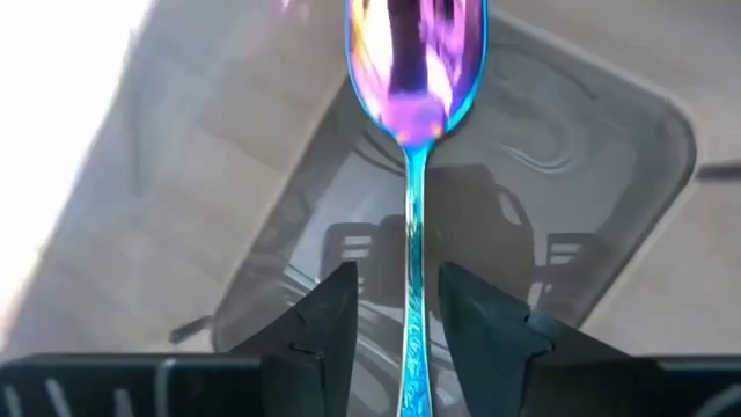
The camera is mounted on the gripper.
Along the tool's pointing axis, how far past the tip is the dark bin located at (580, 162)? About 2.9 cm along the axis.
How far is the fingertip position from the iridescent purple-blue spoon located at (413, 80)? Roughly 5.7 cm.
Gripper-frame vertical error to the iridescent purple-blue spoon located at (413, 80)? You'd move 5.2 cm up.
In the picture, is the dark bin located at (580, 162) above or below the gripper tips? The dark bin located at (580, 162) appears above the gripper tips in the picture.
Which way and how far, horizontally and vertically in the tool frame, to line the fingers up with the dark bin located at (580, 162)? It's 6.1 cm right and 2.6 cm up in the gripper's frame.
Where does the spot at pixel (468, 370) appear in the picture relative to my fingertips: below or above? The spot at pixel (468, 370) appears below the fingertips in the picture.
